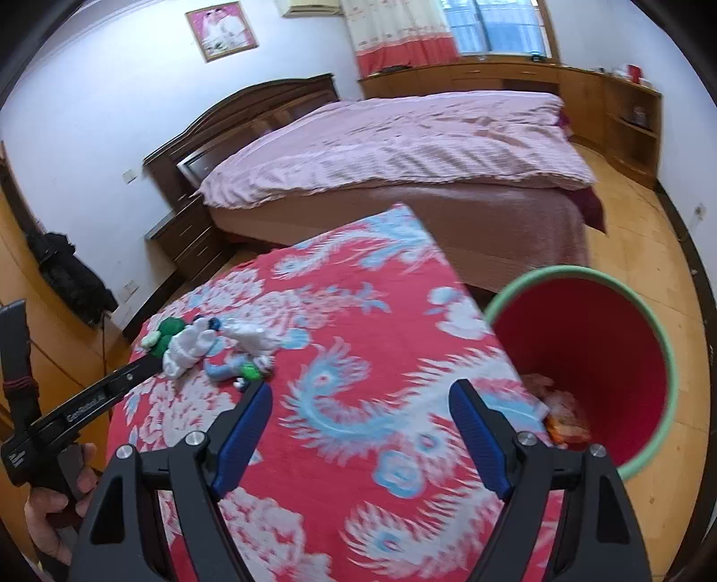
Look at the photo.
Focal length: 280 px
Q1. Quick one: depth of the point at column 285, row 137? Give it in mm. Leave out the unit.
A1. 1563

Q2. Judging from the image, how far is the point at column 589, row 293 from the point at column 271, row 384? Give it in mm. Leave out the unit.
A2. 372

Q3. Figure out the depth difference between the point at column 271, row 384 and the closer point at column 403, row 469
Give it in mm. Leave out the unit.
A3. 87

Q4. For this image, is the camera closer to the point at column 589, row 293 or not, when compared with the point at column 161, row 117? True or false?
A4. True

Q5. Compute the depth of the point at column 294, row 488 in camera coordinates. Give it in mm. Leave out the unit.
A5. 180

